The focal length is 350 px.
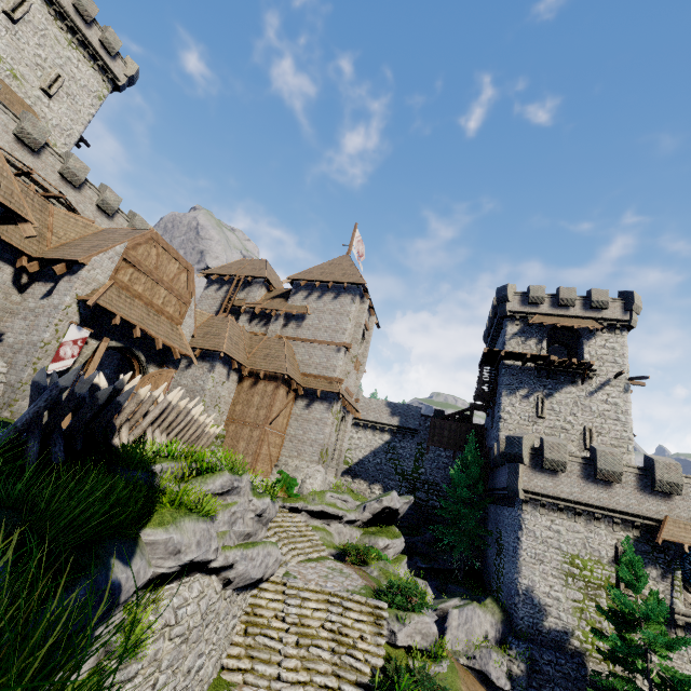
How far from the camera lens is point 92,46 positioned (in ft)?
99.9

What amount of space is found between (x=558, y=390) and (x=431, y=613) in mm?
21713

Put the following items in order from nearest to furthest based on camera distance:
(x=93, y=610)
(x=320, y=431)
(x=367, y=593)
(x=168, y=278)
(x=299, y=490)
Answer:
(x=93, y=610), (x=367, y=593), (x=168, y=278), (x=299, y=490), (x=320, y=431)

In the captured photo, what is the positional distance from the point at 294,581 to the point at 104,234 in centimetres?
1699

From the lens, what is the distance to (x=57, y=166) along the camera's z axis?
24.7 meters

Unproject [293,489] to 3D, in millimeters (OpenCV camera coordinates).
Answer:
(-3173, 8735, 20938)

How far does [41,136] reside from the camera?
75.8 feet

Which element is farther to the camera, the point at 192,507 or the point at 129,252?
the point at 129,252

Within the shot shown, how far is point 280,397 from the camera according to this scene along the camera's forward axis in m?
23.3

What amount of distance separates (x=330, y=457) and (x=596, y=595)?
17.7 meters

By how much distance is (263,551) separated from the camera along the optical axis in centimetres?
1114

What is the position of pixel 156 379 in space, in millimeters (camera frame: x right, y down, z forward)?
(-8964, 1609, 16344)

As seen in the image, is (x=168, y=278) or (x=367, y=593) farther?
(x=168, y=278)

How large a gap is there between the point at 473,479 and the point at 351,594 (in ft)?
65.6

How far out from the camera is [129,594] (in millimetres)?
5613

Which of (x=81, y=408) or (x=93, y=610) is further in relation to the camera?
(x=81, y=408)

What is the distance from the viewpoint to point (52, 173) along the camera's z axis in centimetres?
2439

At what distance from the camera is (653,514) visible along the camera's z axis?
20.5m

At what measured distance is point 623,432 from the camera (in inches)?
1078

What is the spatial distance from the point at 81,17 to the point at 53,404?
131 ft

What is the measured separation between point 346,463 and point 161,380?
88.5ft

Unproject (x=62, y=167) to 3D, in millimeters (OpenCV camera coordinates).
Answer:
(-20277, -12707, 24719)

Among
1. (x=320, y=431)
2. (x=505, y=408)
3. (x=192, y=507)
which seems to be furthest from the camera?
(x=505, y=408)
